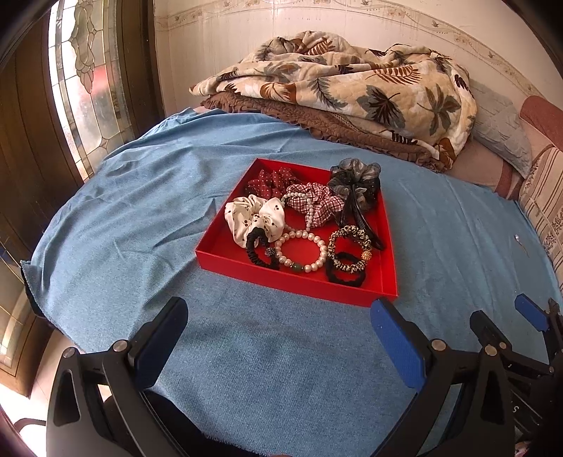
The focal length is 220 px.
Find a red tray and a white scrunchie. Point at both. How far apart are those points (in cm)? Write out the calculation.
Red tray: at (309, 283), depth ≈ 22.2 cm
White scrunchie: at (245, 213), depth ≈ 28.4 cm
Gap across the image ≈ 11.0 cm
Depth gap = 28.4 − 22.2 = 6.2 cm
Total distance = √(gap across the image² + depth gap²) = √(11.0² + 6.2²) = 12.6 cm
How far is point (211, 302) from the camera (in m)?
0.225
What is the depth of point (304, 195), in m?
0.317
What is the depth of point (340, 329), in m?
0.214
